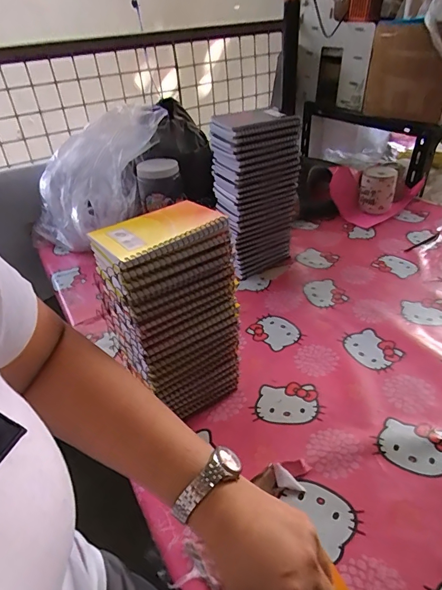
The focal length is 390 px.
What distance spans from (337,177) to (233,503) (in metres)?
0.917

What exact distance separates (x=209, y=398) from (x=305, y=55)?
1160 millimetres

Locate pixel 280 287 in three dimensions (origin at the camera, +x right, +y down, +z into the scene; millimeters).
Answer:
(115, -15, 757)

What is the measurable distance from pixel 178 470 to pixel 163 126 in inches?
31.29

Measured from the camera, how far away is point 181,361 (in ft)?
1.551

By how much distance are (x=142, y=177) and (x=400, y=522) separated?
806 mm

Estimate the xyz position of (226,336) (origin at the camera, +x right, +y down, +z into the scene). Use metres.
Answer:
(0.007, 0.053, 0.499)

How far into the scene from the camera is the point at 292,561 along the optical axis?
27.1 centimetres

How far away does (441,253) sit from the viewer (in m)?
0.806

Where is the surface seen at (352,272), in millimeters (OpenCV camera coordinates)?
(257, -44, 773)

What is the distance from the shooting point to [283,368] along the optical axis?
587 millimetres

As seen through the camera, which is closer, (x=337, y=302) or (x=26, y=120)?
(x=337, y=302)

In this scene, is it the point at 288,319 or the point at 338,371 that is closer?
the point at 338,371

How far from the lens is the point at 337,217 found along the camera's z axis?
0.963 m

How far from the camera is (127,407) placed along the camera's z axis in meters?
0.340

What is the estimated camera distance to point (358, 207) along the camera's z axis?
3.275 ft

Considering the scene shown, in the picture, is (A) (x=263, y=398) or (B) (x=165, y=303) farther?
(A) (x=263, y=398)

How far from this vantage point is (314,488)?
43.8cm

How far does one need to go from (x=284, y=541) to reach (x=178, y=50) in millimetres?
1162

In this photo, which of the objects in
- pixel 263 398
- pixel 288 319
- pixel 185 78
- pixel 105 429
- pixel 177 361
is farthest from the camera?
pixel 185 78

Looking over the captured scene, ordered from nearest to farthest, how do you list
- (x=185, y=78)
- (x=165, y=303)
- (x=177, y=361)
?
(x=165, y=303) → (x=177, y=361) → (x=185, y=78)

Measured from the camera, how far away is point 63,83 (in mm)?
946

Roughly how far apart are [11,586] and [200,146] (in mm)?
923
